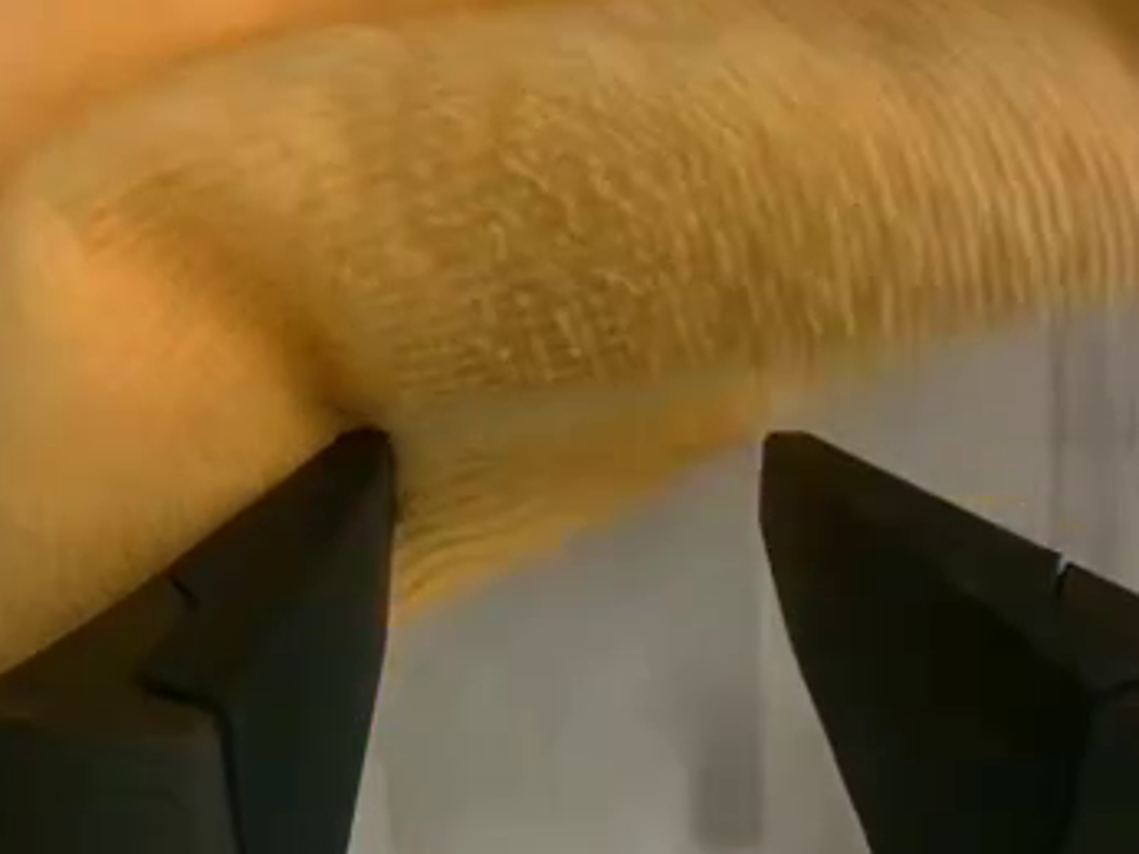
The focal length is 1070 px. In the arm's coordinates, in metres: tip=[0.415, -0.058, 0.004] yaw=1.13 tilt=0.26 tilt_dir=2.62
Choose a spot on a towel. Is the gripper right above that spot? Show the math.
Towel: at (139, 90)
Spot straight below the gripper: (607, 476)
Gap right in the image ≈ -0.045 m
Gap up in the image ≈ 0.040 m
Image right, in the arm's axes = (cos(yaw), sin(yaw)) = (cos(1.13), sin(1.13)) = (0.427, 0.904)
Image up, in the arm's axes = (-sin(yaw), cos(yaw)) = (-0.904, 0.427)
Move = gap right · image right + gap up · image up = -0.045 · (0.427, 0.904) + 0.040 · (-0.904, 0.427) = (-0.055, -0.024) m
Target = tip + move = (0.415, -0.058) + (-0.055, -0.024) = (0.360, -0.082) m
Length of the move = √((-0.055)² + (-0.024)²) = 0.060 m
Lined up (within 0.02 m)? 0.060 ≥ 0.02, so no
